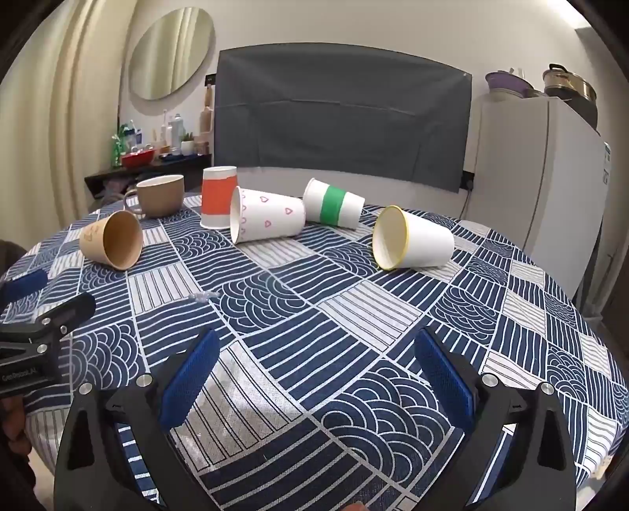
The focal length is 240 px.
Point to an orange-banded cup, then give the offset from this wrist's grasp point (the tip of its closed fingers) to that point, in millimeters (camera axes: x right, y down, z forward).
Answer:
[218,197], offset (-143, -134, 204)

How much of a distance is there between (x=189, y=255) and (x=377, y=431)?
27.4 centimetres

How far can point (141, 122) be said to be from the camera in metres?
0.893

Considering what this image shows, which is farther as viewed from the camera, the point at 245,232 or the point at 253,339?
the point at 245,232

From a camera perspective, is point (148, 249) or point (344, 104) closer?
point (148, 249)

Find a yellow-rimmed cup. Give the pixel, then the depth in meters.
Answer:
[410,239], 0.240 meters

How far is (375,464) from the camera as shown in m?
0.093

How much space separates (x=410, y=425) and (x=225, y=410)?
0.365ft

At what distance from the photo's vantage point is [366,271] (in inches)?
10.81

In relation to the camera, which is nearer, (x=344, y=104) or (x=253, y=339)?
(x=253, y=339)

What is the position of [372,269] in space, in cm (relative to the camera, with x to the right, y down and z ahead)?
(6.9, 0.8, 28.2)

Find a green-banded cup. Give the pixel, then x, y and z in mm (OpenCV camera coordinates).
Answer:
(333, 204), at (30, -87, 360)

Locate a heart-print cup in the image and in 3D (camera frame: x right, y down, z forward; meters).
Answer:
(267, 215), at (-0.056, -0.058, 0.291)

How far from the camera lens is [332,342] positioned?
0.578 feet

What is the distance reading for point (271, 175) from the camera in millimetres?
1026

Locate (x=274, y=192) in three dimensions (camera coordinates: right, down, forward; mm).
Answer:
(-176, -318, 1060)

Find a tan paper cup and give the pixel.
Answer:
(112,240)

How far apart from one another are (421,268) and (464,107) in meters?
1.009

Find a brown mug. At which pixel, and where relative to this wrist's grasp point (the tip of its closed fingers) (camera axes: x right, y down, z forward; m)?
[159,195], offset (-0.276, -0.156, 0.229)

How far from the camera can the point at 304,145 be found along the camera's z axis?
945 mm

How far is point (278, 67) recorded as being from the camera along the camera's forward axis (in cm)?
78.6

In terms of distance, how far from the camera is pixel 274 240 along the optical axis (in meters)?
0.330

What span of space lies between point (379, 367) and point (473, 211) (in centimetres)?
107.5
